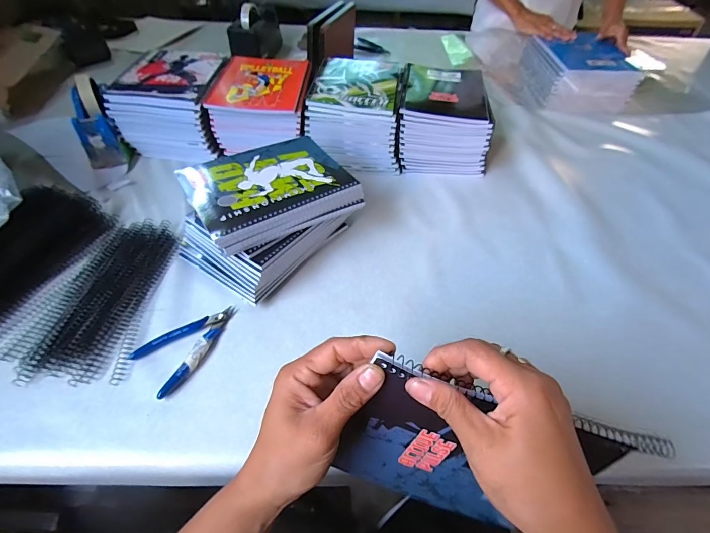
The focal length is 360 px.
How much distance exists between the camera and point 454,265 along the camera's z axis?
0.527 m

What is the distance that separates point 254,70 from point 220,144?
0.154 metres

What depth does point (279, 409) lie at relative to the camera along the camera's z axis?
233mm

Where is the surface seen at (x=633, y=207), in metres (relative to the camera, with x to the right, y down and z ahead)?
(0.493, -0.104, 0.630)

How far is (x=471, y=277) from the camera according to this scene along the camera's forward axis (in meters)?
0.516

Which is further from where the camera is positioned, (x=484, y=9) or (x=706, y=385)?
(x=484, y=9)

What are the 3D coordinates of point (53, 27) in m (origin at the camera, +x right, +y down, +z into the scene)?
(-0.749, -0.594, 0.885)

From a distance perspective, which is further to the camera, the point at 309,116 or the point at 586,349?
the point at 309,116

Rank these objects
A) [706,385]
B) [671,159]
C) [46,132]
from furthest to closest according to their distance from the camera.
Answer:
[671,159] > [46,132] > [706,385]

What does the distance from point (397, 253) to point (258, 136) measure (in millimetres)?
328

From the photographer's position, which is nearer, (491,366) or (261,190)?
(491,366)

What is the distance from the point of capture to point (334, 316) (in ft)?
1.532

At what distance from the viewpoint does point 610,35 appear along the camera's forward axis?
963mm

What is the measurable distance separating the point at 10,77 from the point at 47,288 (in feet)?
1.750

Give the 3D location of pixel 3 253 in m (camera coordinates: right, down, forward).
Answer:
(-0.443, -0.016, 0.449)

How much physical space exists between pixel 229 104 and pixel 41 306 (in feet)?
1.296

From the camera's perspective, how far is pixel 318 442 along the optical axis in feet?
0.718

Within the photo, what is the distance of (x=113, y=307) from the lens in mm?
447

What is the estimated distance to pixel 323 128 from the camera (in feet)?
2.019

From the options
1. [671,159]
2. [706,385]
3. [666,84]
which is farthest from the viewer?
[666,84]

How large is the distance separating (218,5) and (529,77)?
1.208 metres

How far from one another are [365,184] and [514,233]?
26.6 cm

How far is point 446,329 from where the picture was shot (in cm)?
46.4
